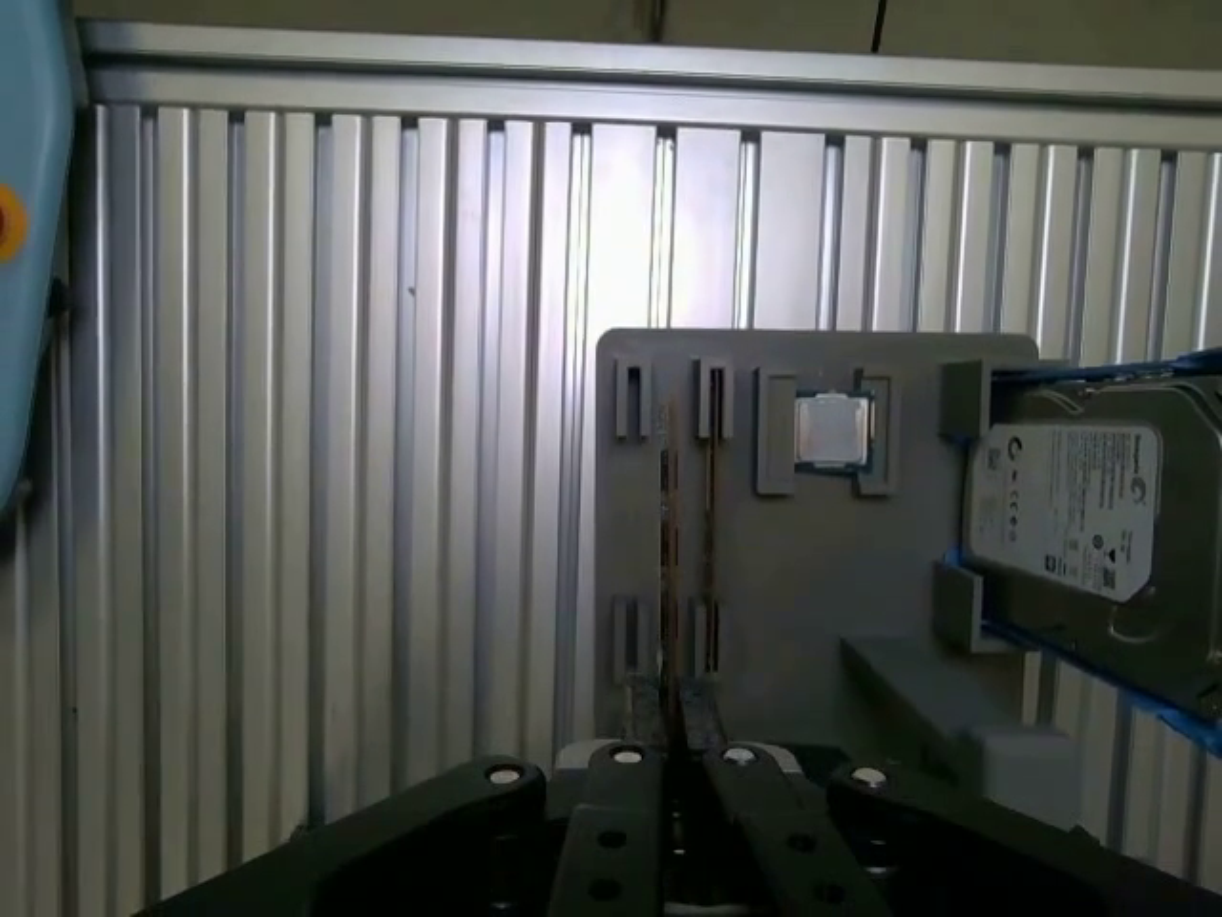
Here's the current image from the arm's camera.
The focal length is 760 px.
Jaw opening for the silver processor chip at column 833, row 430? 3.4 centimetres.
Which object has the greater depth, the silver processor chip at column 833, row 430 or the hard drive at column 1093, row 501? The silver processor chip.
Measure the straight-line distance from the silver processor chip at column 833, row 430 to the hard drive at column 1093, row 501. 10.8 centimetres.
